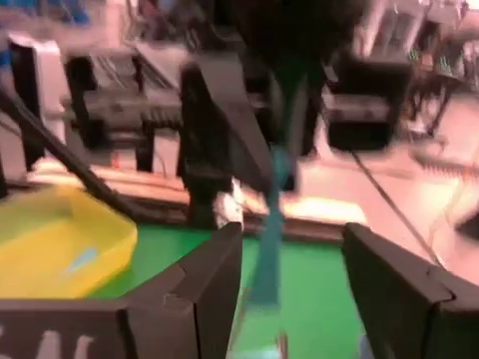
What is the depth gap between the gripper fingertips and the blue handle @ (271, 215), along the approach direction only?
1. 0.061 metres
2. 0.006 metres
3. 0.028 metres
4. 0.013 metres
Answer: 3. 0.028 metres
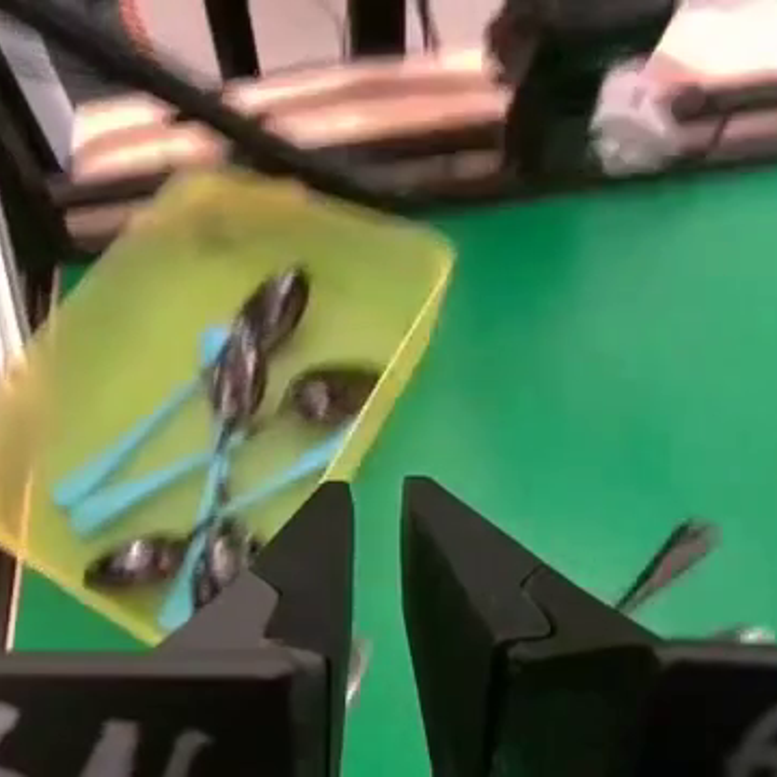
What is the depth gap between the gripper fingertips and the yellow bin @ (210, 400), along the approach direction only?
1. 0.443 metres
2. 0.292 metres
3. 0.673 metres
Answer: 2. 0.292 metres
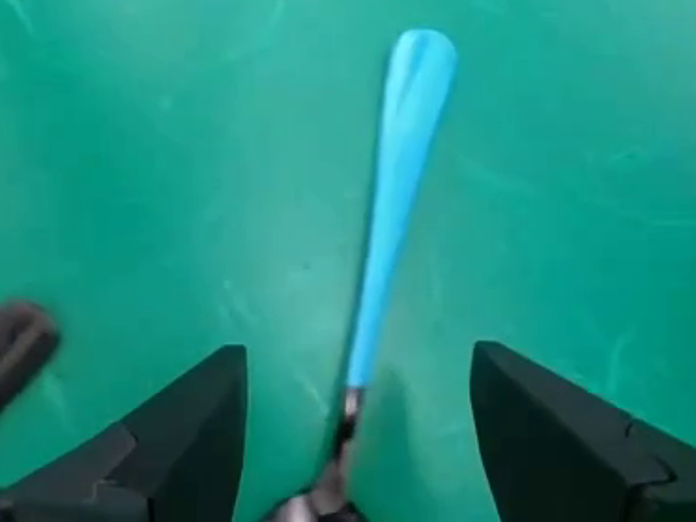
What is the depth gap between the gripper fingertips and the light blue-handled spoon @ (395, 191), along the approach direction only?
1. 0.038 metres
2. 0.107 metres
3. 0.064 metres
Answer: 3. 0.064 metres
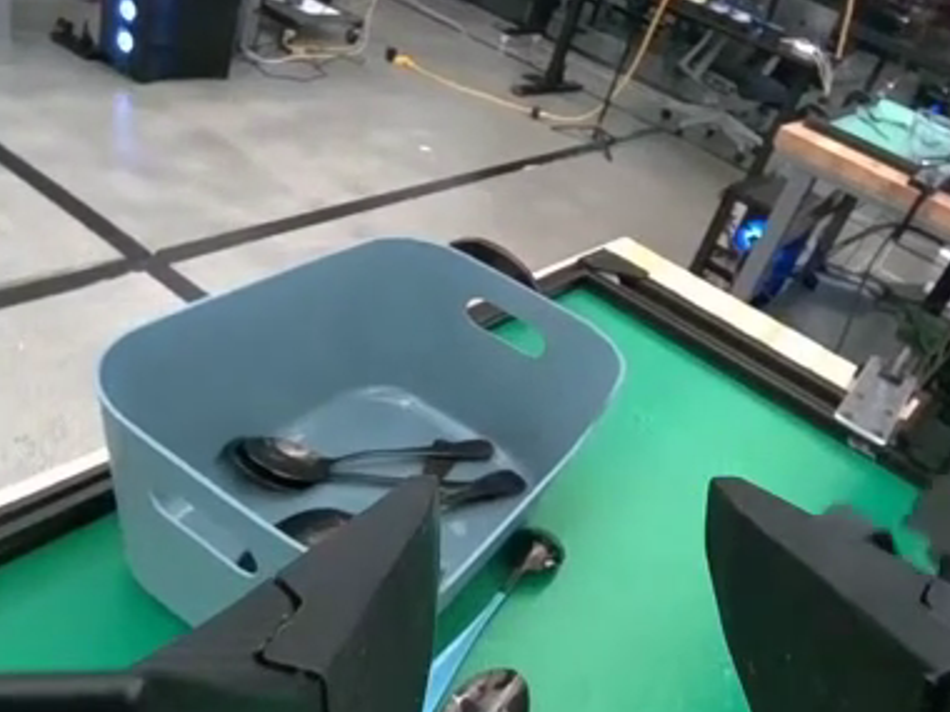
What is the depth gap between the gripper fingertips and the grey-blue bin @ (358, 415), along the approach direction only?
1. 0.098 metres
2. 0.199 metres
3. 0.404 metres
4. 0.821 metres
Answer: 3. 0.404 metres
